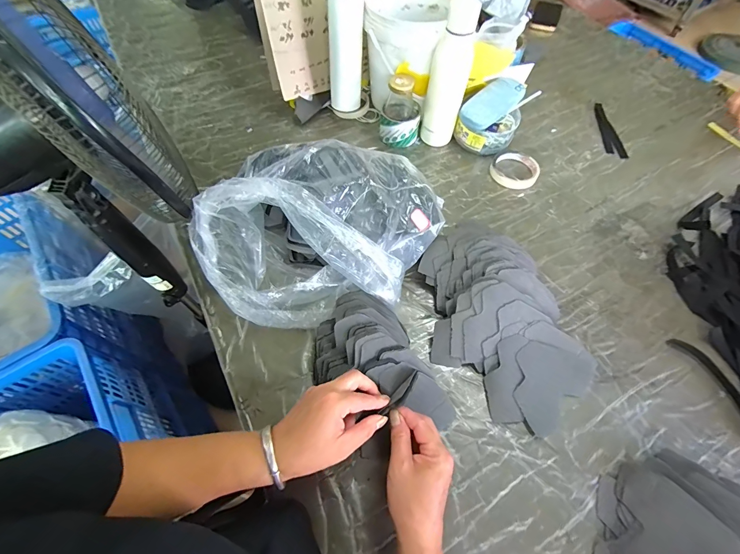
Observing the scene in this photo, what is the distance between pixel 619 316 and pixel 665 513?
0.254 metres

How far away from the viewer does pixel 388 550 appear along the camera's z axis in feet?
1.202

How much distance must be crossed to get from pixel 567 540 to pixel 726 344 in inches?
14.30

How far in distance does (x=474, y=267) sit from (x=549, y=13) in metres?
0.957

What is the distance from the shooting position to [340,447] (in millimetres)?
337

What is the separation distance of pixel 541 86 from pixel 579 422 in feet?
2.501

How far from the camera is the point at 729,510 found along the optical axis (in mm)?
353

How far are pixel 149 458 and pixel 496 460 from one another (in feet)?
1.241

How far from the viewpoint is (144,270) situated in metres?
0.672

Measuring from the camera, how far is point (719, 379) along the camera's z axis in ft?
1.526

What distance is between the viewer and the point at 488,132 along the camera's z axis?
0.658 meters

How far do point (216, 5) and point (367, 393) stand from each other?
48.67 inches

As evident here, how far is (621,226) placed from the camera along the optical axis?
60.0 cm

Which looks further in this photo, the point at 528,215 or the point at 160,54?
the point at 160,54

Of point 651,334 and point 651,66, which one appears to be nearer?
point 651,334

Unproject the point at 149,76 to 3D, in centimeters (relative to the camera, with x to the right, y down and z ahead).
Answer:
(-54.7, -49.9, 83.8)

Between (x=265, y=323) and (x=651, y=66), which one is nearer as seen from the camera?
(x=265, y=323)

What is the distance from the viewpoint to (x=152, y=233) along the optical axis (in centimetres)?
67.9

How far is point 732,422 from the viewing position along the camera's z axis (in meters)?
0.437

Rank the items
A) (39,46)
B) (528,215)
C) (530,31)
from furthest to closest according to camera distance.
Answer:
(530,31) → (528,215) → (39,46)

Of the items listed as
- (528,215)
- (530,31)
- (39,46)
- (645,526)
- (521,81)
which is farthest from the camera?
(530,31)

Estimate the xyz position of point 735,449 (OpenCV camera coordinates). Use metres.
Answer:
(0.453, 0.214, 0.419)

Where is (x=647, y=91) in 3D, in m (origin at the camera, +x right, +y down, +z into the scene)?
(0.640, -0.428, 0.781)
